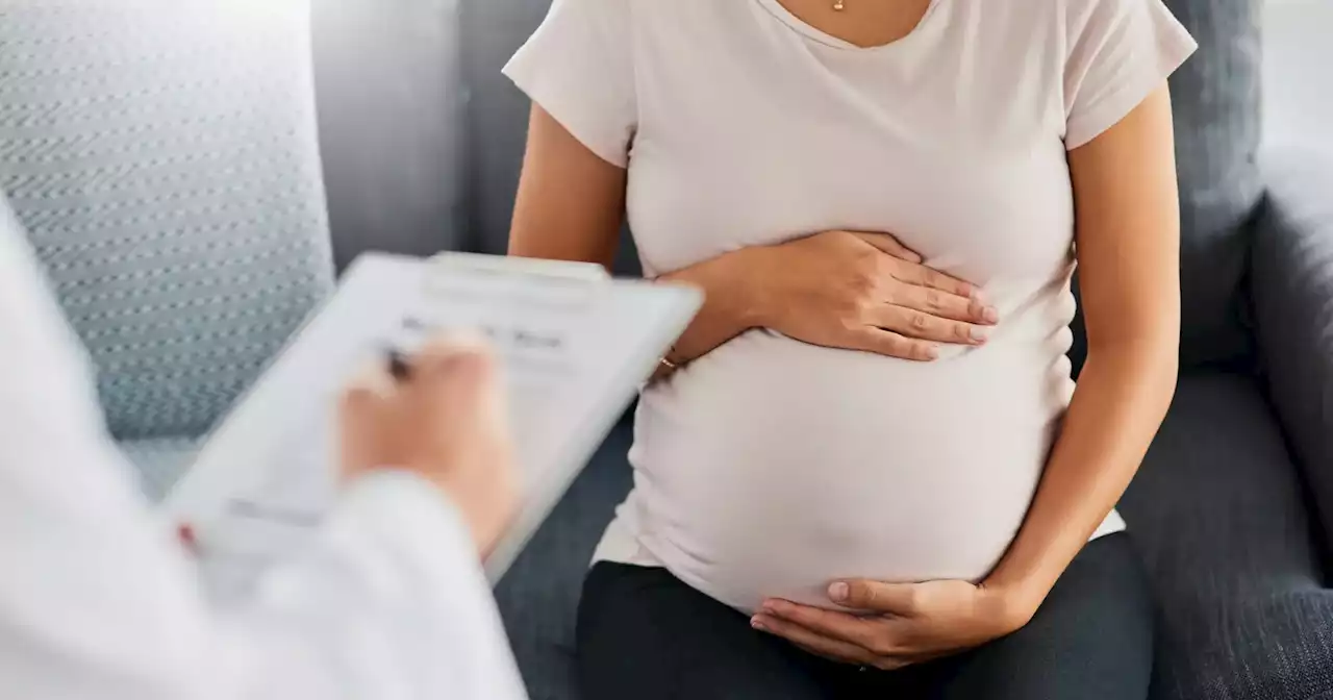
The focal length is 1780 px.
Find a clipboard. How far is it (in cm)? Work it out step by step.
Pixel: (405, 305)
Edges: (161, 505), (689, 290)
Span in pixels = √((689 - 161)² + (505 - 290)²) = 570 px
True span ≈ 28.4 cm
Depth = focal length · true span / span in pixels = 1780 · 28.4 / 570 = 88.7 cm
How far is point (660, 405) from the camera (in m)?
1.15
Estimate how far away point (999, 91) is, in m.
1.08
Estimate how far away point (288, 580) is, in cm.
73.7
